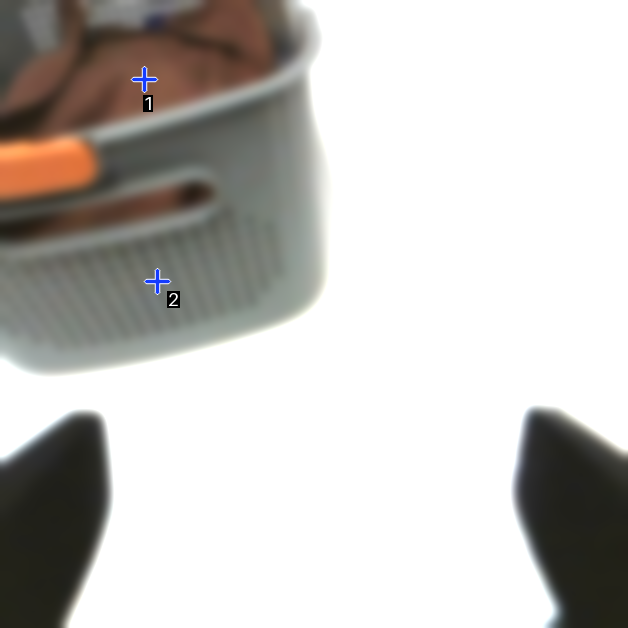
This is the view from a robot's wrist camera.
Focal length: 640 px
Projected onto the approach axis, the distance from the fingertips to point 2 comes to 9.9 inches.
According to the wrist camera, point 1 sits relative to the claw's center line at 1.8 inches up.
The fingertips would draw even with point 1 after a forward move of 14.5 inches.
